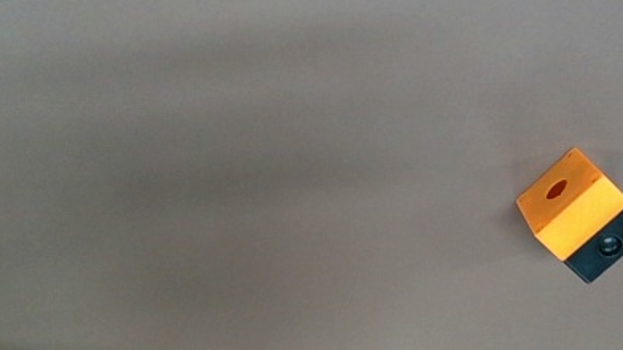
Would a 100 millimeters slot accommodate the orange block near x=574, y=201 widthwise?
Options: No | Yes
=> Yes
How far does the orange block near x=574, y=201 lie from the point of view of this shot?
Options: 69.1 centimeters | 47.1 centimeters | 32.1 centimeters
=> 47.1 centimeters
